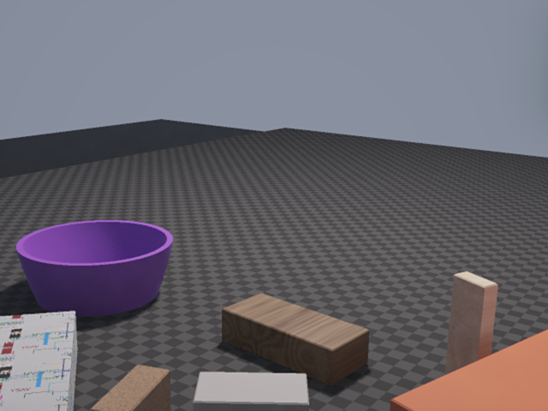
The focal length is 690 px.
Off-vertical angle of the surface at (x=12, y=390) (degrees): 90 deg
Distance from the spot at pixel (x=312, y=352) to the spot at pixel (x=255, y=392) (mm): 64 millimeters
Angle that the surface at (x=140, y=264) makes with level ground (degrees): 80 deg
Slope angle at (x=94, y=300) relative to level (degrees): 72 deg
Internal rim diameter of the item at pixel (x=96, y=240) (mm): 116 millimeters
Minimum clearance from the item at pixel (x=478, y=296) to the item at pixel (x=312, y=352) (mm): 53 millimeters
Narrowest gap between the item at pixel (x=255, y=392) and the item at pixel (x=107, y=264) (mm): 141 millimeters
